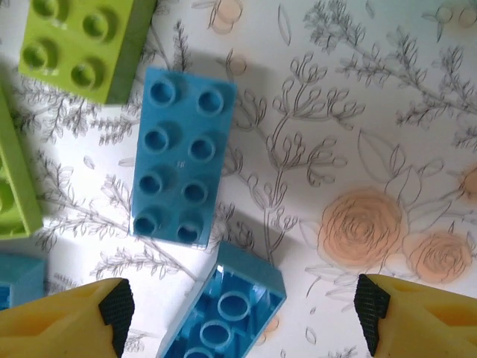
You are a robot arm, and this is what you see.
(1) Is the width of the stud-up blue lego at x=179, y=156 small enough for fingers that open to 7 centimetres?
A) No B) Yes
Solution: B
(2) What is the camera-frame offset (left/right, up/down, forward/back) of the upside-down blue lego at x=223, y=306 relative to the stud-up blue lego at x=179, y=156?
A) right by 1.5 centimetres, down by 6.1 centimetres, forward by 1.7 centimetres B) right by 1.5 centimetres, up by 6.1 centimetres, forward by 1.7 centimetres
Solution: A
